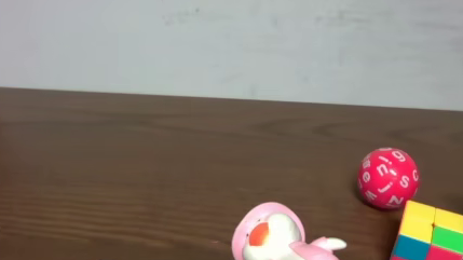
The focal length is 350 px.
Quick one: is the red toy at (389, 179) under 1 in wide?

No.

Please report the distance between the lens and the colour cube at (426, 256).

28 cm.

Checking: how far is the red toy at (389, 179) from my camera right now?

34 cm.

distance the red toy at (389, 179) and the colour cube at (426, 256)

9 cm.

